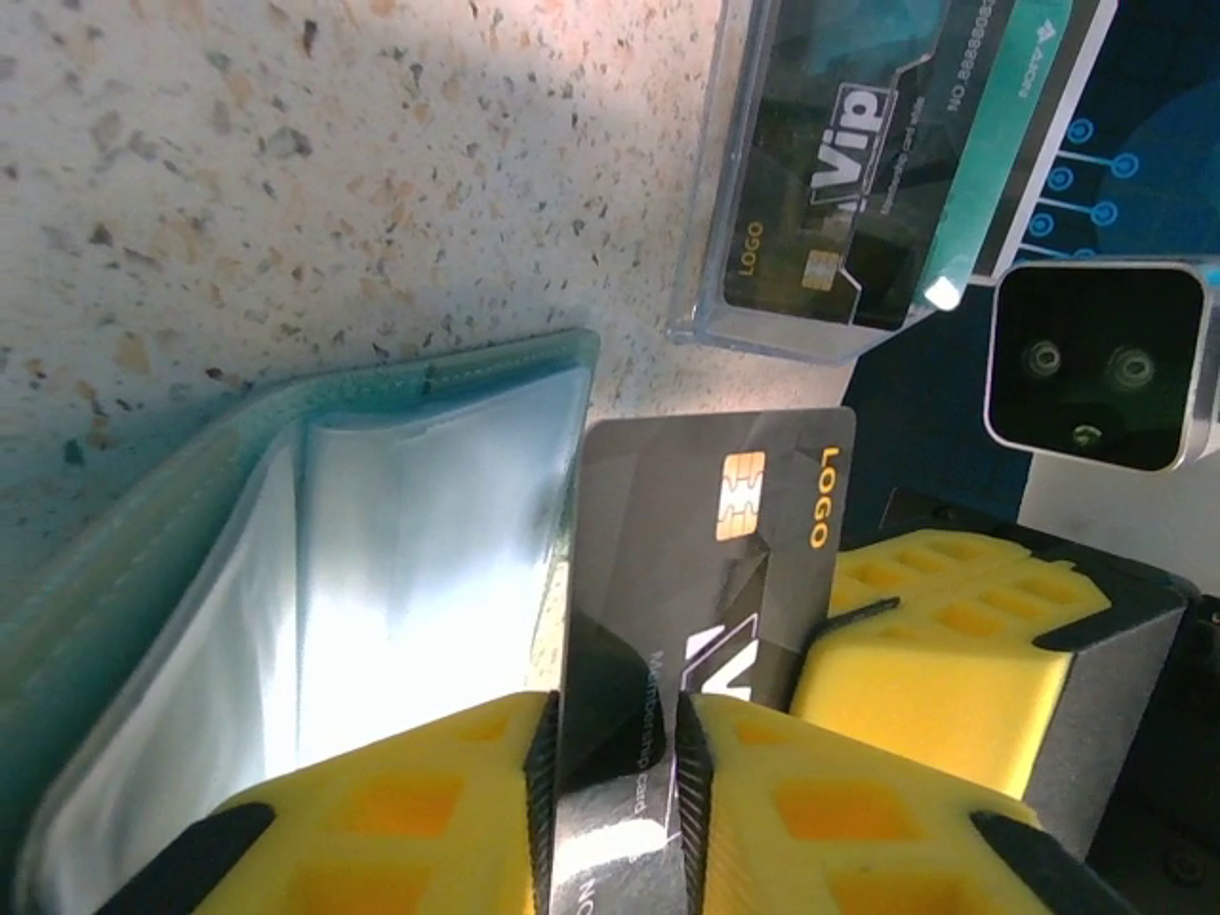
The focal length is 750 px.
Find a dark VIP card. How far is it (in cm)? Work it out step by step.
Pixel: (874, 84)
Opposite edges: (752, 135), (956, 166)
Span in pixels = sqrt((956 - 752)^2 + (166 - 135)^2) = 206 px
True span: about 5.5 cm
Distance = focal length * true span / span in pixels = 750 * 5.5 / 206 = 20.0 cm
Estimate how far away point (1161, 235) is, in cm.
56.5
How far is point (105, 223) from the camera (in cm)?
7.2
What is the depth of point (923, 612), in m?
0.123
